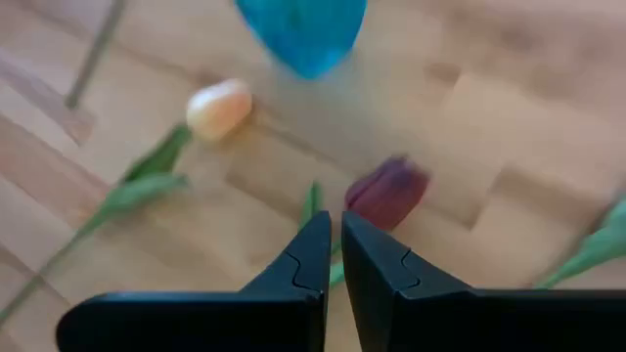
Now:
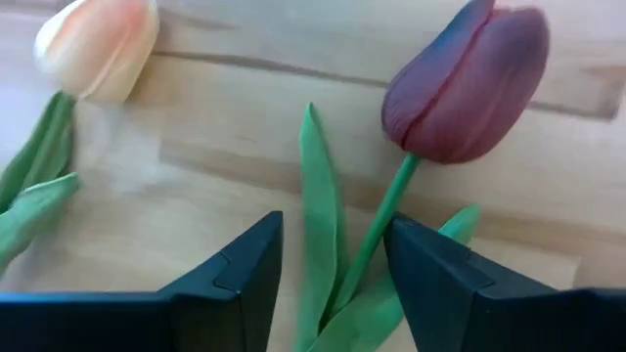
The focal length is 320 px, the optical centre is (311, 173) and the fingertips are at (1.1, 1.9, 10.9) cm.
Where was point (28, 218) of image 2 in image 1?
[148, 191]
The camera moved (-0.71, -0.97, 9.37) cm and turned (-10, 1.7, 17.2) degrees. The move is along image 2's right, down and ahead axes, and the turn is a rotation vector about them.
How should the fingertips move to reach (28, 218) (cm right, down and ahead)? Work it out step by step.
Match in image 1: (148, 191)
Lens distortion: small
With the camera's turn undone = (148, 191) rotated by (10, -1.7, -17.2) degrees = (142, 185)
Disparity in x = 142 - 28 = 114 px
Pixels from centre = 142 - 311 = -169 px
Depth = (focal length * move right - pixels from centre * move ahead) / disparity = (320 * (-0.71) - (-169) * 9.37) / 114 = (-227.2 - (-1583.53)) / 114 = 1356.33 / 114 = 11.9 cm
Right of the camera ≈ -10.7 cm
Down from the camera ≈ 1.7 cm
Offset = (right, down, depth) - fingertips = (-10.7, 1.7, 11.9) - (1.1, 1.9, 10.9) = (-11.8, -0.2, 1.0) cm
Between the fingers? no
